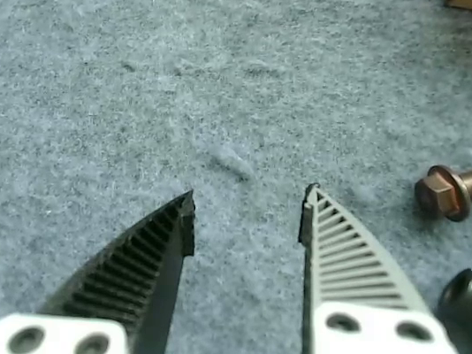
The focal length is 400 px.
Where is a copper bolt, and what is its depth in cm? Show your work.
Pixel: (447, 192)
Edge pixels: (456, 173), (459, 220)
Apparent span = √((459 − 456)² + (220 − 173)²) = 47 px
True span ≈ 1.6 cm
Distance from the camera = focal length × true span / apparent span = 400 × 1.6 / 47 = 13.6 cm
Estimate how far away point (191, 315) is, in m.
0.14
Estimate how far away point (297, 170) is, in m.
0.16
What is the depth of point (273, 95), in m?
0.17
